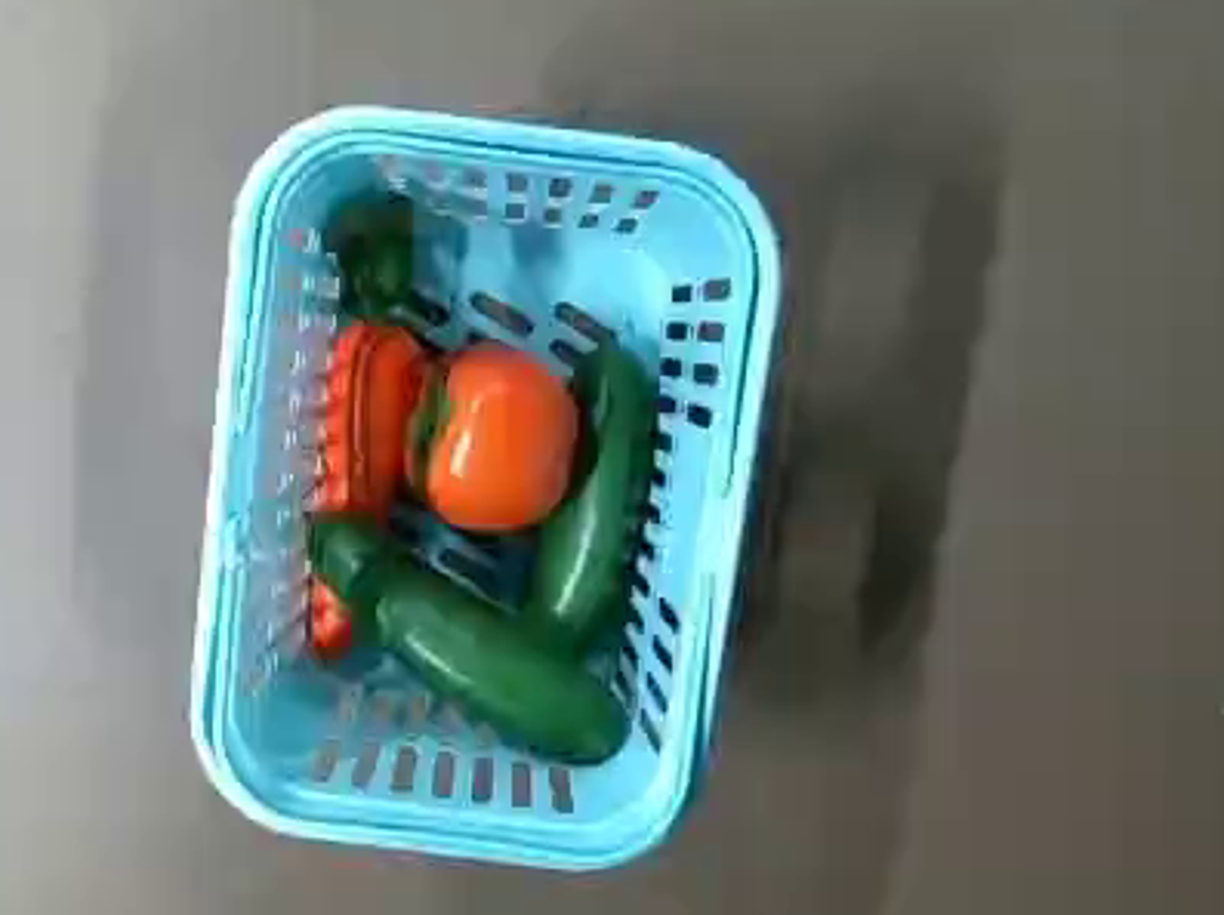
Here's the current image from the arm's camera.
How much distance separates the camera from the light-blue shopping basket? (Unit: m)
0.428 metres

Q: distance between the tomato seen at (494, 445) and the light-blue shopping basket seen at (507, 149)? (Unit: m)
0.132 metres

Please work out how wide the tomato is. (Unit: m)
0.060 metres

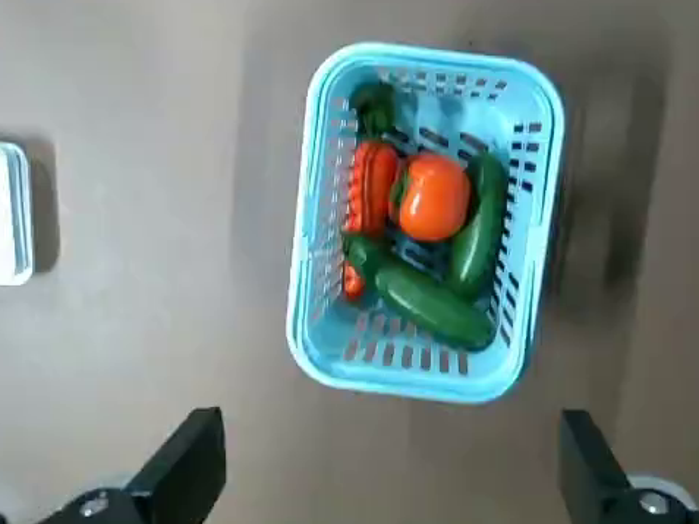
How much distance separates the camera from the tomato? (Unit: m)
0.517 metres

Q: distance between the tomato seen at (431, 198) and the shopping basket seen at (529, 142)? (Unit: m)
0.100 metres

